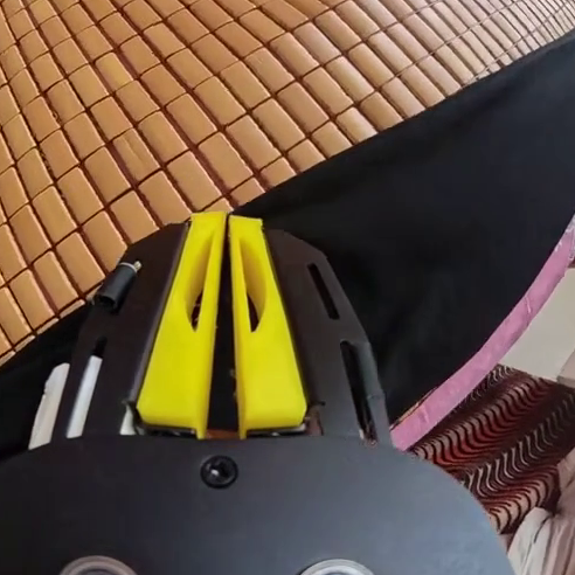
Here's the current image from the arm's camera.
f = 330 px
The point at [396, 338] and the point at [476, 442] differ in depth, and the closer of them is the point at [396, 338].
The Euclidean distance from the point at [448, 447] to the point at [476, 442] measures 4.5 centimetres.
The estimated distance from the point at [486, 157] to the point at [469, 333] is 14.8 centimetres.
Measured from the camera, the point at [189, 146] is 21.8 centimetres away.
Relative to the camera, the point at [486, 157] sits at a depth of 24.6 centimetres.
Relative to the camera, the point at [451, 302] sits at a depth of 24.6 centimetres.
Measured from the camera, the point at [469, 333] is 25.3 centimetres away.
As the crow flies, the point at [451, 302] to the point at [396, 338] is 5.4 centimetres.
